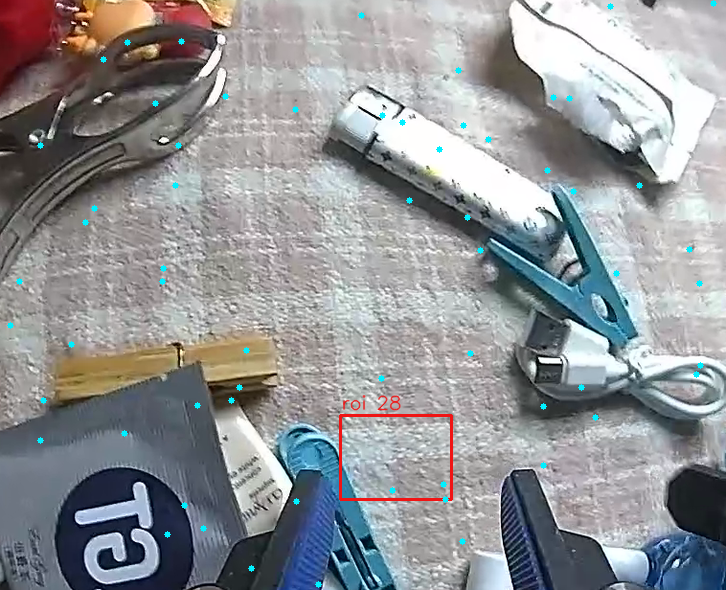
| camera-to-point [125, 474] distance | 5.1 inches |
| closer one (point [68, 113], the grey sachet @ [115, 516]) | the grey sachet @ [115, 516] |
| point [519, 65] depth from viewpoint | 8.1 inches |
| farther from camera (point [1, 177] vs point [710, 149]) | point [710, 149] |
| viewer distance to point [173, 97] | 6.0 inches |
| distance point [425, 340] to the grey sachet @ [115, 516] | 3.8 inches |
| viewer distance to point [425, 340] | 6.6 inches |
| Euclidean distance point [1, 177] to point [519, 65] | 7.3 inches |
